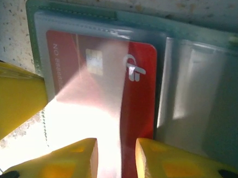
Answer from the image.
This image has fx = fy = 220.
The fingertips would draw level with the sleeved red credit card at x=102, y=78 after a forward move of 1.3 cm.
